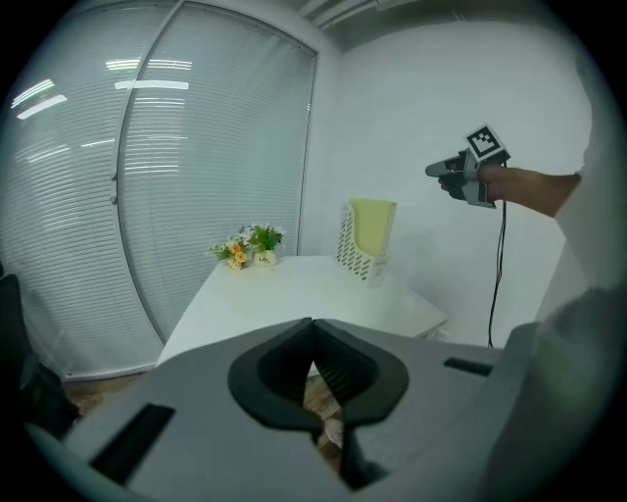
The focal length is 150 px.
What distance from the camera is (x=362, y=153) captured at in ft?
3.062

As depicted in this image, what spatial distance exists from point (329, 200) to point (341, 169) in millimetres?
278

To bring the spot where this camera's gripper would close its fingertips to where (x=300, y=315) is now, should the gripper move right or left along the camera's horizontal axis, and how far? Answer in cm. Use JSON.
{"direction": "left", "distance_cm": 4.1}

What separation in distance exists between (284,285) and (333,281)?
0.188 meters

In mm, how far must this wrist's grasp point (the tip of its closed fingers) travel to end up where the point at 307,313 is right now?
306

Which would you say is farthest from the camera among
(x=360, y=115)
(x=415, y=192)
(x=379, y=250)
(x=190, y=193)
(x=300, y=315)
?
(x=360, y=115)

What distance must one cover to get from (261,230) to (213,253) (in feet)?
0.752

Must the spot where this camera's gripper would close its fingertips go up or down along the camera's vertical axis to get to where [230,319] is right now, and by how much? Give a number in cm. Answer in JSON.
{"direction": "down", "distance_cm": 12.3}

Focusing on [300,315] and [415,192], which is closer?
[300,315]

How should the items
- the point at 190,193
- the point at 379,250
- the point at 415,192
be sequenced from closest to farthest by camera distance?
the point at 379,250, the point at 190,193, the point at 415,192

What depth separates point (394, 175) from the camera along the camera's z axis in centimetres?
80.2

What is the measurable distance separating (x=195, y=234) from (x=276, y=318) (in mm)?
668

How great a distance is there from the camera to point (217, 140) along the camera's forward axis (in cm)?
59.3

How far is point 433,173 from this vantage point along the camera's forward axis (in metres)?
0.247

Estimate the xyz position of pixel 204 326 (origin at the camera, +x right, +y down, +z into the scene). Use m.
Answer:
(-0.262, 0.185, 0.288)

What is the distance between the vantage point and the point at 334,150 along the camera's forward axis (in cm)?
110.9

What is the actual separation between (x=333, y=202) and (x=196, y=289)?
117.3 cm

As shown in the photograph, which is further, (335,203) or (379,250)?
(335,203)

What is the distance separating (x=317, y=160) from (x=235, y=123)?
63.1cm

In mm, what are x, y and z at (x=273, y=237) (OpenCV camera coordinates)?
(-164, -51, 611)

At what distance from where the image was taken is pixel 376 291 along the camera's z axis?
0.523m

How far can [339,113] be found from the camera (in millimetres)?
989

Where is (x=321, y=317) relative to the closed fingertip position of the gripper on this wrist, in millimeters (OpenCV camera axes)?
(17, 129, 269)

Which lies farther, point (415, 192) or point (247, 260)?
point (415, 192)

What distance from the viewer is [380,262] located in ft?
1.723

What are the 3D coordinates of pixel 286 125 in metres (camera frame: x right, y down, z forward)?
(-0.174, -0.837, 0.811)

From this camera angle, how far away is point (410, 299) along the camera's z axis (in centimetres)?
48.6
